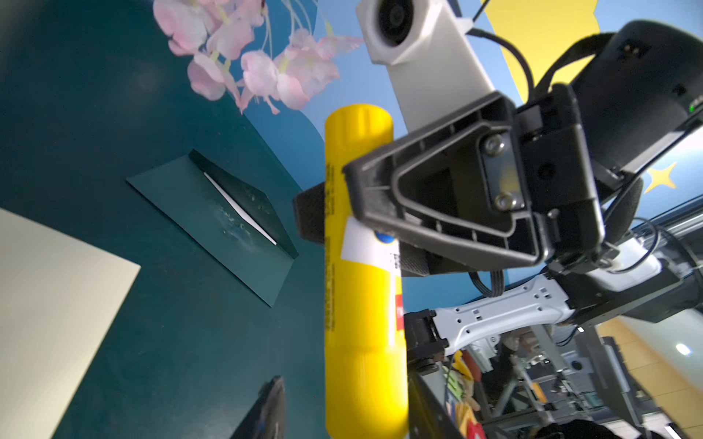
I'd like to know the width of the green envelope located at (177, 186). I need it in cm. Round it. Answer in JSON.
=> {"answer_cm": 11}
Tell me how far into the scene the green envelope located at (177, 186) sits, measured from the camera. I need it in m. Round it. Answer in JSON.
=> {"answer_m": 0.31}
